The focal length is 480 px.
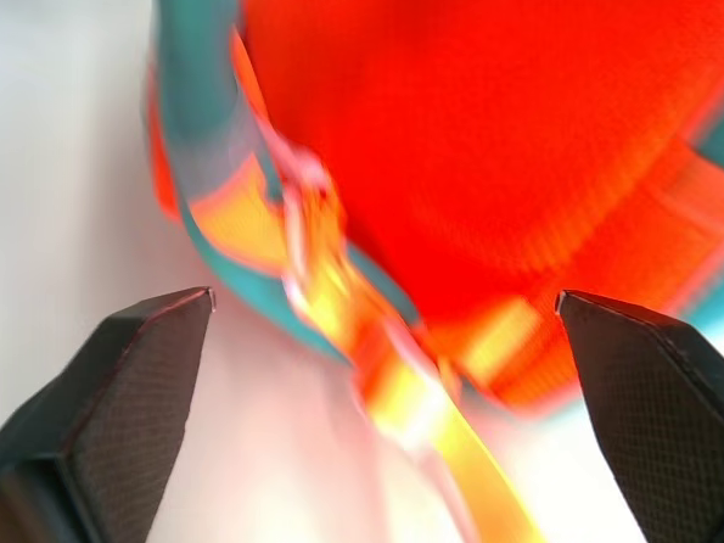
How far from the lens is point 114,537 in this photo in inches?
2.42

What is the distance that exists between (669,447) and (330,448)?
112 millimetres

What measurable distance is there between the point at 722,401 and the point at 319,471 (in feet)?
0.401

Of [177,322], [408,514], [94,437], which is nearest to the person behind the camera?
[94,437]

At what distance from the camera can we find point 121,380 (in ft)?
0.208

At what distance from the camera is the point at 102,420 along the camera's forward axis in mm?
59

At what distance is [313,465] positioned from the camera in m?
0.156

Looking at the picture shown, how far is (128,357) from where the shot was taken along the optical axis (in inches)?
2.59

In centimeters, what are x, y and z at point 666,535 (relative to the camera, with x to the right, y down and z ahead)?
(4.3, 3.8, 6.8)

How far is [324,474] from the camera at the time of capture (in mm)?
155

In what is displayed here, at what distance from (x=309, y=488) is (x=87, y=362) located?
10.6 centimetres

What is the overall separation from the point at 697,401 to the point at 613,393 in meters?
0.020

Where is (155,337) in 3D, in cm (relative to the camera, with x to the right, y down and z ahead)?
(-3.2, 1.0, 7.5)

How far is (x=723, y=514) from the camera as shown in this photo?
0.195 feet

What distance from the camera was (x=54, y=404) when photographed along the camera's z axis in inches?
2.31

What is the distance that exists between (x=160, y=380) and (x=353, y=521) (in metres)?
0.099

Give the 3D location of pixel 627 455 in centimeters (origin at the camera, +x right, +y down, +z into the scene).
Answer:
(4.3, 3.0, 7.7)

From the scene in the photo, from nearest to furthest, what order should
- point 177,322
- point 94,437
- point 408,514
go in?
point 94,437 < point 177,322 < point 408,514

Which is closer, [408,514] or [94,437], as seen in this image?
[94,437]

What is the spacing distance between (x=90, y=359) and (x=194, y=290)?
1.46 inches

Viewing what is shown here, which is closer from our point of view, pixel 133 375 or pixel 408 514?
pixel 133 375

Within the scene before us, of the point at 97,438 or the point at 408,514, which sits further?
the point at 408,514

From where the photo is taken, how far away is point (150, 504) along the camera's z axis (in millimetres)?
71
